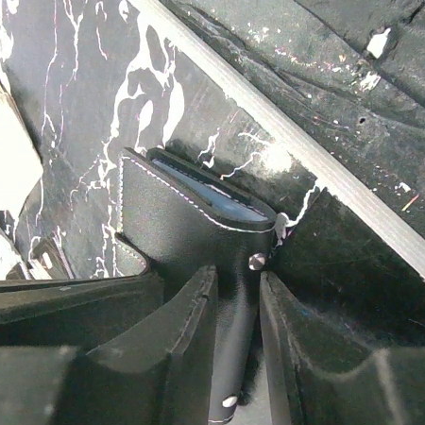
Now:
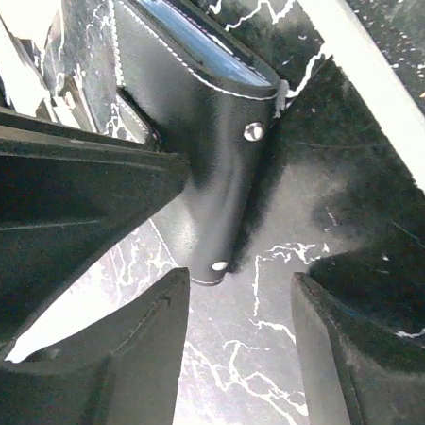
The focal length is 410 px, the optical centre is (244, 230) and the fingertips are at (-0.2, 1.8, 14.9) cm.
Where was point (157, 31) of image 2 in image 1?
[169, 180]
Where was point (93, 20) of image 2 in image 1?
[79, 185]
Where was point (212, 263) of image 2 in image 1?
[223, 399]
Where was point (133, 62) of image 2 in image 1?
[137, 209]
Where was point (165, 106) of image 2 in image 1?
[168, 245]
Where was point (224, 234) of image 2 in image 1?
[233, 358]
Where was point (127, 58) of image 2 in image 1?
[130, 206]
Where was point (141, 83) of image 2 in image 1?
[143, 227]
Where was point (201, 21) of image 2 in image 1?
[197, 174]
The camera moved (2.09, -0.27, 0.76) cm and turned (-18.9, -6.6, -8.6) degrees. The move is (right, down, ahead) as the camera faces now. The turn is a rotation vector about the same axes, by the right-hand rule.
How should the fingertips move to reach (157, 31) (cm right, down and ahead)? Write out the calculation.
In image 1: (169, 180)
Lens distortion: small
Corrected for the turn = (169, 180) rotated by (18.9, 6.6, 8.6) degrees = (232, 25)
Disparity in x = 232 - 157 = 75 px
Pixels from centre = 232 - 244 = -12 px
Depth = (focal length · move right - pixels from centre · move ahead) / disparity = (410 · 2.09 - (-12) · 0.76) / 75 = (856.9 - (-9.12)) / 75 = 866.02 / 75 = 11.5 cm
Right of the camera = (x - centre x) · depth / focal length = (157 - 244) · 11.5 / 410 = -2.4 cm
Down from the camera = (y - centre y) · depth / focal length = (31 - 230) · 11.5 / 410 = -5.6 cm
From the fingertips = (right, down, depth) - fingertips = (-2.4, -5.6, 11.5) - (-0.2, 1.8, 14.9) = (-2.2, -7.4, -3.4) cm
Is that point where the fingertips would close? no
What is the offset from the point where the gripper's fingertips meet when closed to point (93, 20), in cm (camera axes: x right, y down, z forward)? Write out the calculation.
In image 1: (79, 185)
Lens distortion: small
Corrected for the turn = (79, 185) rotated by (18.9, 6.6, 8.6) degrees = (137, 19)
Disparity in x = 137 - 93 = 44 px
Pixels from centre = 137 - 244 = -107 px
Depth = (focal length · move right - pixels from centre · move ahead) / disparity = (410 · 2.09 - (-107) · 0.76) / 44 = (856.9 - (-81.32)) / 44 = 938.22 / 44 = 21.3 cm
Right of the camera = (x - centre x) · depth / focal length = (93 - 244) · 21.3 / 410 = -7.8 cm
Down from the camera = (y - centre y) · depth / focal length = (20 - 230) · 21.3 / 410 = -10.9 cm
From the fingertips = (right, down, depth) - fingertips = (-7.8, -10.9, 21.3) - (-0.2, 1.8, 14.9) = (-7.6, -12.7, 6.4) cm
Is that point where the fingertips would close? no
